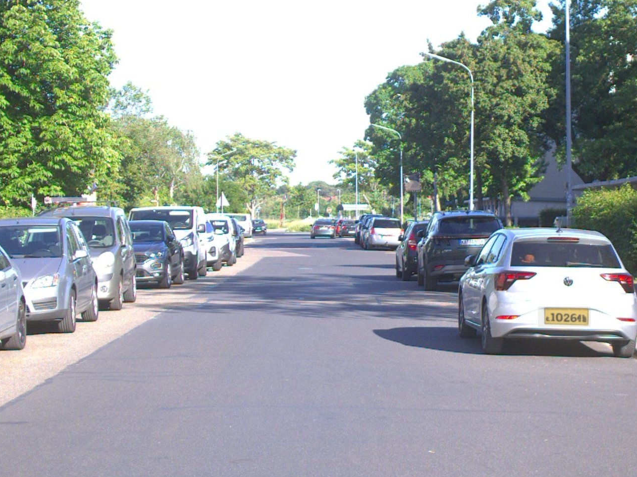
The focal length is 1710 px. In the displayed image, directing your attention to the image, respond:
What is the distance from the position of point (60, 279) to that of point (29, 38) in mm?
27444

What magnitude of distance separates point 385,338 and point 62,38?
28210mm

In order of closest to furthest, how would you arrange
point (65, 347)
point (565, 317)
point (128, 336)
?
1. point (565, 317)
2. point (65, 347)
3. point (128, 336)

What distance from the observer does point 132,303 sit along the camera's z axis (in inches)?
1139

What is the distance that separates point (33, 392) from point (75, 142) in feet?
111

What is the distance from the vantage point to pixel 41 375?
660 inches

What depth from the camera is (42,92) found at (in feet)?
159

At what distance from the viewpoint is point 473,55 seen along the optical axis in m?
78.8

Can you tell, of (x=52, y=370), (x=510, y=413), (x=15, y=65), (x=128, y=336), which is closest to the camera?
(x=510, y=413)

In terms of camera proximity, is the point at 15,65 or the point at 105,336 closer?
the point at 105,336

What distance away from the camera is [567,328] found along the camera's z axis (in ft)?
61.1

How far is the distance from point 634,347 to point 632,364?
48 cm

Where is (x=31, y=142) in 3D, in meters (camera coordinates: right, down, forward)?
(-8.19, -2.74, 48.73)

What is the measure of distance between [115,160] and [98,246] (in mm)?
23559

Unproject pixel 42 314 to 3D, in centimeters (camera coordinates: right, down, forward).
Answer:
(-360, 98, 2226)

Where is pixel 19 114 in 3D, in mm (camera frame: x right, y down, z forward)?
(-8601, -3552, 49136)

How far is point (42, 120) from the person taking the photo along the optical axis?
163 feet

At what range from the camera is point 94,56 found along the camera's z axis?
49651mm

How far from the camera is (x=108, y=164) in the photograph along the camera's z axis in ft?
161

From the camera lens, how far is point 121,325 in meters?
24.4

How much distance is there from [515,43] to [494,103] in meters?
2.95

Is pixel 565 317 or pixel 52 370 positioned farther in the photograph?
pixel 565 317
